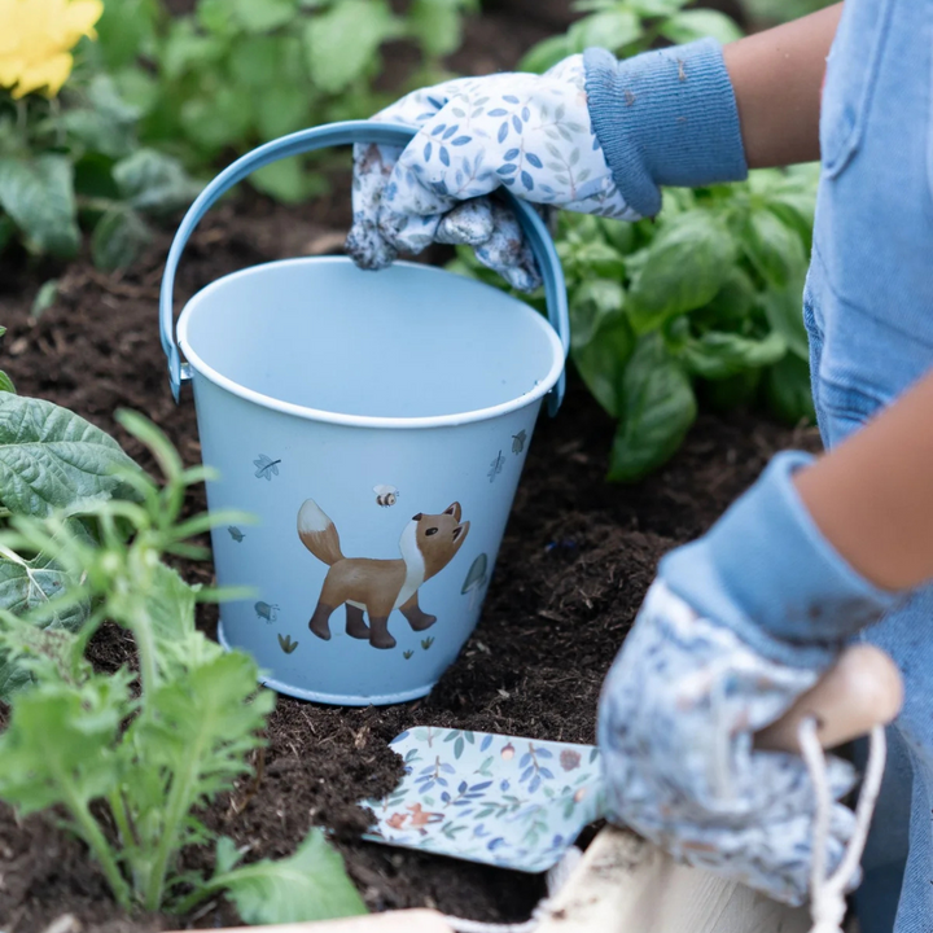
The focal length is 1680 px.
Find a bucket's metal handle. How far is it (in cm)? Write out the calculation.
Position in the image: (331, 140)
Edges: (187, 214), (556, 253)
Size in the image = √((556 - 187)² + (253 - 214)²) = 371 px
Physical size ≈ 16.2 cm
Distance = focal length · physical size / size in the image = 1680 · 16.2 / 371 = 73.4 cm
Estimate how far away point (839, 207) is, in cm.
60.3
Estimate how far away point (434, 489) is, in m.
0.69
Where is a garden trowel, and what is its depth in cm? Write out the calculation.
Position in the image: (569, 782)
Edges: (367, 836), (899, 688)
Size in the image = √((899 - 367)² + (836 - 688)²) = 552 px
Physical size ≈ 21.2 cm
Distance = focal length · physical size / size in the image = 1680 · 21.2 / 552 = 64.5 cm
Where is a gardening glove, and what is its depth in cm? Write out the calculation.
Position in the image: (731, 691)
Edges: (704, 866), (778, 458)
Size in the image = √((778 - 704)² + (866 - 458)²) = 415 px
Physical size ≈ 13.0 cm
Distance = focal length · physical size / size in the image = 1680 · 13.0 / 415 = 52.6 cm
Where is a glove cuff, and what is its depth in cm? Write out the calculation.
Position in the image: (776, 574)
Edges: (712, 530), (859, 629)
Size in the image = √((859 - 712)² + (629 - 530)²) = 177 px
Physical size ≈ 5.5 cm
Distance = focal length · physical size / size in the image = 1680 · 5.5 / 177 = 52.2 cm
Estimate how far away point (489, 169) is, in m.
0.71
